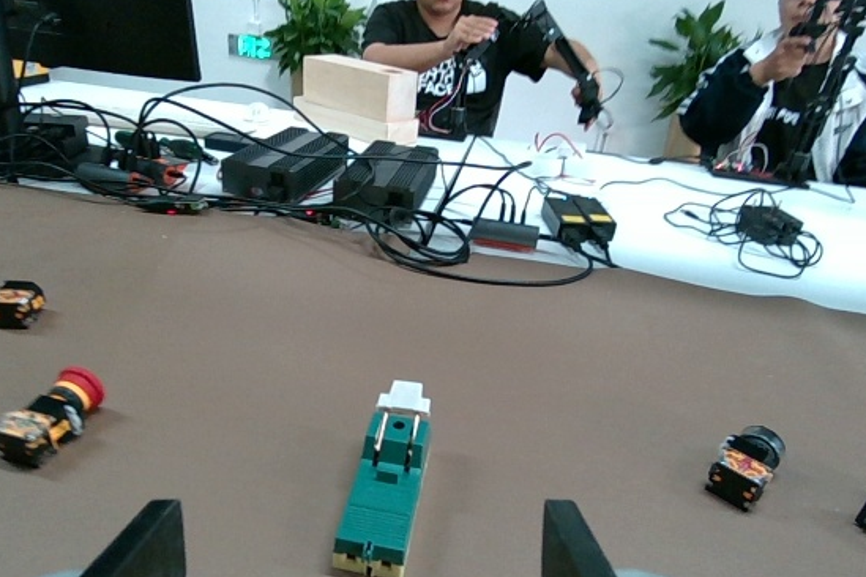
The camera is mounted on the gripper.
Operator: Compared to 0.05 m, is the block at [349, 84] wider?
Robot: yes
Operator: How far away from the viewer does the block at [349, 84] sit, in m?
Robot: 1.30
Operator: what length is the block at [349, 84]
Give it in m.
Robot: 0.25
